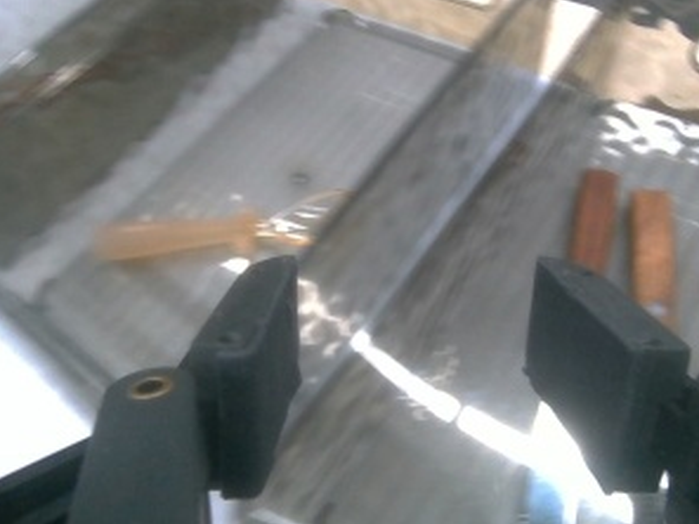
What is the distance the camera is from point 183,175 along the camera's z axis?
0.288 metres

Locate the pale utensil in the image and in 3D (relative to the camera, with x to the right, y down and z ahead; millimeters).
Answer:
(204, 234), at (-70, -13, 251)

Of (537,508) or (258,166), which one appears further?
(258,166)

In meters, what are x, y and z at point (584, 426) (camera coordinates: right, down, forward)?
(0.037, 0.026, 0.078)

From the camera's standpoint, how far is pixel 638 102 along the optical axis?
0.849ft

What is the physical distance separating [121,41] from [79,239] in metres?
0.104

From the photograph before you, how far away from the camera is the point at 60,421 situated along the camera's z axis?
22.8 centimetres

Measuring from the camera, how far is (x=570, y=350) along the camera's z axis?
0.083 m

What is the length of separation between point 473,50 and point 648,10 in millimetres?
99

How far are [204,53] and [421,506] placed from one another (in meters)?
0.254

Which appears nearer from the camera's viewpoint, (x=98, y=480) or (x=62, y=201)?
(x=98, y=480)

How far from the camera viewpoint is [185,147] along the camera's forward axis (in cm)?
29.8

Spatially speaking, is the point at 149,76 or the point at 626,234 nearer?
the point at 626,234

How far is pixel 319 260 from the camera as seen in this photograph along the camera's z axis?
0.543 feet

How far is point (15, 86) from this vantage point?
23.8 centimetres

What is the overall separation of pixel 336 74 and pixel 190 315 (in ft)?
0.553

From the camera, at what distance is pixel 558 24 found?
0.259 metres

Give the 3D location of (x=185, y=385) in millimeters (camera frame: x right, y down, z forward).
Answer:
(-21, 16, 67)
